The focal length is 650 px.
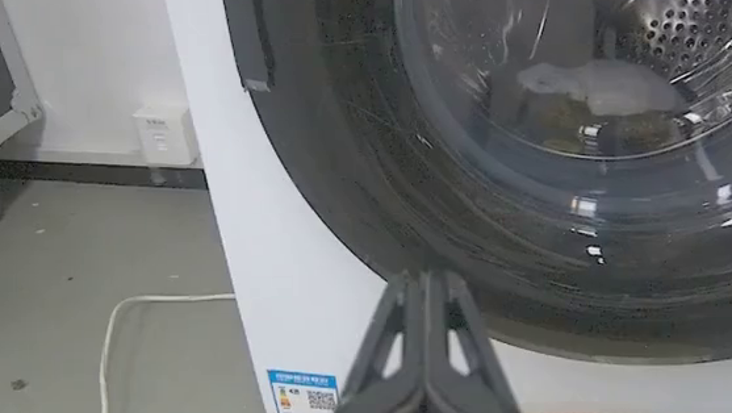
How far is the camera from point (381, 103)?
1.396ft

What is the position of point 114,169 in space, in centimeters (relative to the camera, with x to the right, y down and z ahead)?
(-46.9, -6.7, 126.4)

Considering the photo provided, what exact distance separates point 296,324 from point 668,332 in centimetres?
31.0

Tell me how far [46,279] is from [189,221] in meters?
0.23

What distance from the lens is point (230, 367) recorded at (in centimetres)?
82.6

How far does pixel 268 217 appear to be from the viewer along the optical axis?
51.5 cm

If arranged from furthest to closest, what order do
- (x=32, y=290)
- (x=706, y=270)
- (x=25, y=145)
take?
(x=25, y=145)
(x=32, y=290)
(x=706, y=270)

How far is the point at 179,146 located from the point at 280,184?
731mm

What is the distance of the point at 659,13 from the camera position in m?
0.40

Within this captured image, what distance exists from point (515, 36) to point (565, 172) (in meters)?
0.10

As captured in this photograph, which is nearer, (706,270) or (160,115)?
(706,270)

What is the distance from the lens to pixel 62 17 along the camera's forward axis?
43.99 inches

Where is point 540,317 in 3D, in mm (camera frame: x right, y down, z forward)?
(126, 81, 452)

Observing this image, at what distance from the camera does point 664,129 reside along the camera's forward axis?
43.2 cm

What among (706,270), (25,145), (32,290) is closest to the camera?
(706,270)

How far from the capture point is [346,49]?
407 mm

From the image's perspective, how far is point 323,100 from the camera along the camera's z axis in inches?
16.49

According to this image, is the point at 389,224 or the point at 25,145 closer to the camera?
the point at 389,224

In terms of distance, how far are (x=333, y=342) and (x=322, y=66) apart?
0.874ft

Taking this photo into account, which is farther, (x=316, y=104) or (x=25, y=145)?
(x=25, y=145)

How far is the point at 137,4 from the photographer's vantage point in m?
1.07

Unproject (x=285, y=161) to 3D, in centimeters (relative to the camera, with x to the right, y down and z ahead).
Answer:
(-5.4, -3.0, 45.0)

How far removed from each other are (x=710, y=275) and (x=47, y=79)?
44.93 inches
